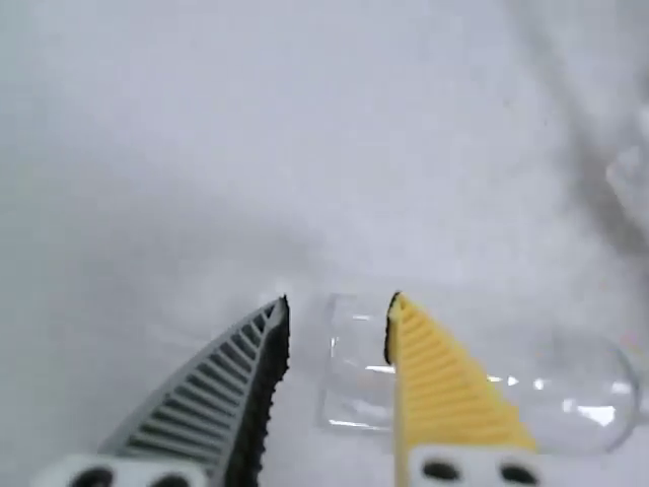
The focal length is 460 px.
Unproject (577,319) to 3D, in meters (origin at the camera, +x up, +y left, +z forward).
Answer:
(-0.027, -0.092, 0.168)

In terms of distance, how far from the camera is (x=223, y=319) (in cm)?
17.0

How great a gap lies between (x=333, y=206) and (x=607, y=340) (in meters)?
0.115

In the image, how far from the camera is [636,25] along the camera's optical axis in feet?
0.439

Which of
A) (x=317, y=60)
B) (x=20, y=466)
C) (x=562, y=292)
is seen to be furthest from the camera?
(x=20, y=466)

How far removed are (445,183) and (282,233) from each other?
0.189ft

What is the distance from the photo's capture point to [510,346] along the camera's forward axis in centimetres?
17.2

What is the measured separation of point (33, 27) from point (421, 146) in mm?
124

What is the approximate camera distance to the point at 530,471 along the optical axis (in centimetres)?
7.2

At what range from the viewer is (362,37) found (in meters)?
0.137

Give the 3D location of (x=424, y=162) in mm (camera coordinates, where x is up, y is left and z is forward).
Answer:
(27, -32, 149)

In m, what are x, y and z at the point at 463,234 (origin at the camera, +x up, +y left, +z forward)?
(0.003, -0.048, 0.157)

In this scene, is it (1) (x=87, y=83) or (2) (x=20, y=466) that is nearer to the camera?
(1) (x=87, y=83)

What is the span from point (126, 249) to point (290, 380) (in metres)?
0.079

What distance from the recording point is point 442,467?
7.5cm

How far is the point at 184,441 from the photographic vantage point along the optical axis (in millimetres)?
84

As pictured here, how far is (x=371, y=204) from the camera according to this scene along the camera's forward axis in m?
0.154

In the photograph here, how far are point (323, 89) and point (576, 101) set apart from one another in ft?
0.256

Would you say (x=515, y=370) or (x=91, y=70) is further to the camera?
(x=515, y=370)

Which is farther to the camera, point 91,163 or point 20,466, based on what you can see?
point 20,466

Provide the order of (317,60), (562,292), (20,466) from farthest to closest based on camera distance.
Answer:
(20,466) → (562,292) → (317,60)

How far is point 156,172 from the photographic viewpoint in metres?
0.152

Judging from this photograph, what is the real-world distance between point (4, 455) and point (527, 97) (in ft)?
0.809
